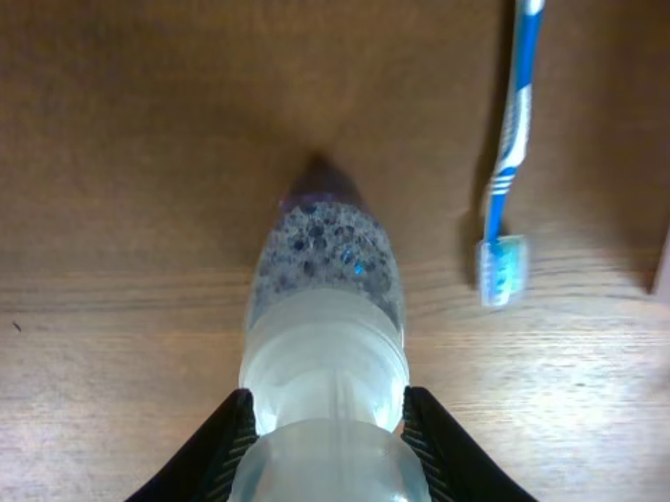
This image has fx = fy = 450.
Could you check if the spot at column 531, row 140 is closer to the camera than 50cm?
Yes.
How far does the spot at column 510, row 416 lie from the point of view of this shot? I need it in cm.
Its depth is about 27.5cm.
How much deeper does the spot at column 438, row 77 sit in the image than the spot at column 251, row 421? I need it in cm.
It's 12.8cm deeper.
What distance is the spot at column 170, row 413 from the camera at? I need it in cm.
That's 25.9cm.
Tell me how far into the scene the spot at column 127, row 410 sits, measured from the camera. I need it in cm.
Depth: 25.6cm.
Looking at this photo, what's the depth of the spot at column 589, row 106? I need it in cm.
That's 22.5cm.
